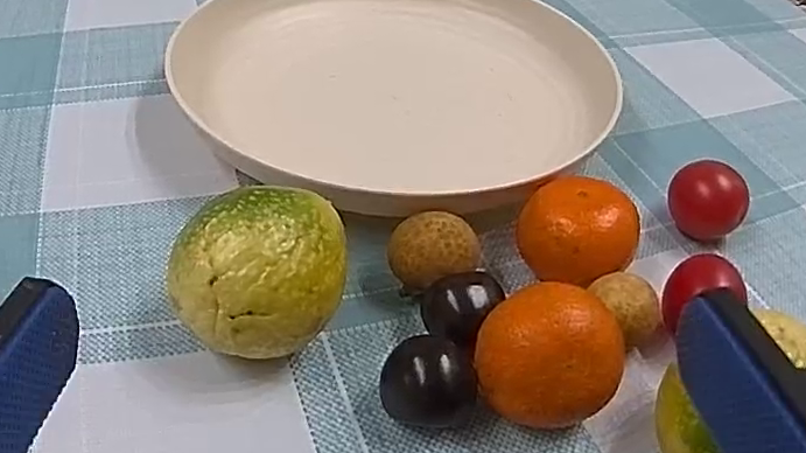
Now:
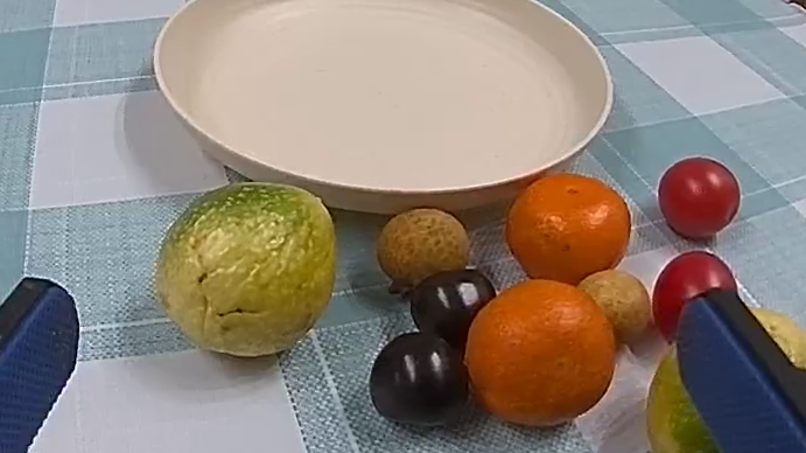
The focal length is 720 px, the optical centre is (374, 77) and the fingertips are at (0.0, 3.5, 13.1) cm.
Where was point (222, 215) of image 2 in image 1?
[233, 218]
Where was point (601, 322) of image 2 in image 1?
[610, 325]
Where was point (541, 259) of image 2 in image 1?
[551, 262]
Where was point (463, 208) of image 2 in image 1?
[473, 211]
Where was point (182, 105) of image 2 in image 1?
[193, 109]
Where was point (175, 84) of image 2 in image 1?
[186, 88]
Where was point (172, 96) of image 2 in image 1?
[183, 100]
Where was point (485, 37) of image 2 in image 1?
[495, 41]
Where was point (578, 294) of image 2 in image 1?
[588, 296]
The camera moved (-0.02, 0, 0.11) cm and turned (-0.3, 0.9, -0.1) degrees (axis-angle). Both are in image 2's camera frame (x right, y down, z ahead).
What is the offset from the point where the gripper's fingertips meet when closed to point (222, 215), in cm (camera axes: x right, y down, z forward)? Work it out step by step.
Match in image 1: (233, 218)
Lens distortion: small
Corrected for the turn = (233, 218) rotated by (0.3, -0.9, 0.1) degrees = (221, 214)
Shift in x = 221 - 222 = -1 px, too small to triangulate
Depth ~ 18.4 cm
Right of the camera = (x - centre x) * depth / focal length = (222 - 374) * 18.4 / 720 = -3.9 cm
Down from the camera = (y - centre y) * depth / focal length = (215 - 77) * 18.4 / 720 = 3.5 cm
Offset = (right, down, depth) - fingertips = (-3.9, 3.5, 18.4) - (0.0, 3.5, 13.1) = (-3.9, 0.0, 5.3) cm
If I closed now, would that point be between the fingertips? no
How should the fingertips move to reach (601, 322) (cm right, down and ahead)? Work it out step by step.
Match in image 1: (610, 325)
Lens distortion: too large to triangulate
Depth ~ 17.5 cm
Right of the camera ~ 6.0 cm
Down from the camera ~ 6.5 cm
Offset = (right, down, depth) - fingertips = (6.0, 6.5, 17.5) - (0.0, 3.5, 13.1) = (6.0, 3.0, 4.4) cm
If I closed now, would that point be between the fingertips? no
